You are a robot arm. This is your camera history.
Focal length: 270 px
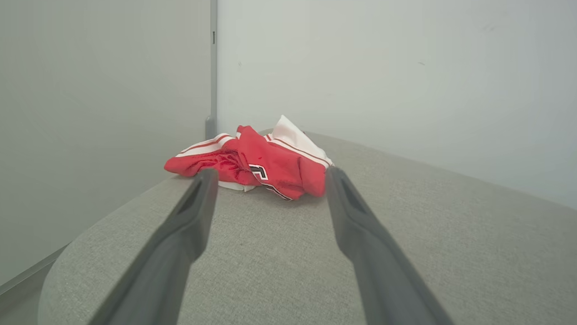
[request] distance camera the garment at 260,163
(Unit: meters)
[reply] Close to 0.332 m.
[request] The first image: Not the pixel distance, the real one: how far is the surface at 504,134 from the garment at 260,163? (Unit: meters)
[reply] Close to 0.586 m.
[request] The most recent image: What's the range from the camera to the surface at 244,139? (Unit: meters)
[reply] 0.358 m.
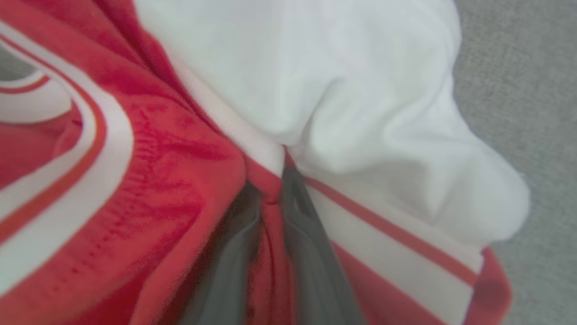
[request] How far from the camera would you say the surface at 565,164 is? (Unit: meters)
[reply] That's 0.099 m.
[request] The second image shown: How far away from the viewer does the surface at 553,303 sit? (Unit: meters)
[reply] That's 0.107 m.
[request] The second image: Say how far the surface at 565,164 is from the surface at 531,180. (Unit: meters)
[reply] Roughly 0.015 m.
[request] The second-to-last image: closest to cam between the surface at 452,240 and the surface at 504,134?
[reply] The surface at 452,240 is in front.
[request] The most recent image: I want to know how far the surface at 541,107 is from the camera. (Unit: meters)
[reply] 0.096 m, roughly.
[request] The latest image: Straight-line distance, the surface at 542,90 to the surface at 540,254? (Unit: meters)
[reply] Approximately 0.062 m.
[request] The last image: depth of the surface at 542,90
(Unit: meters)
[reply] Somewhere near 0.095 m.
